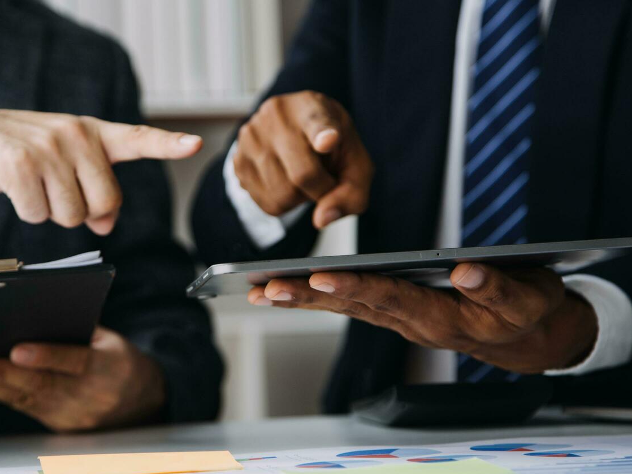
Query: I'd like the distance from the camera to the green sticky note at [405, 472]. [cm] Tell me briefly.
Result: Along the camera's viewing axis, the green sticky note at [405, 472] is 44.5 cm out.
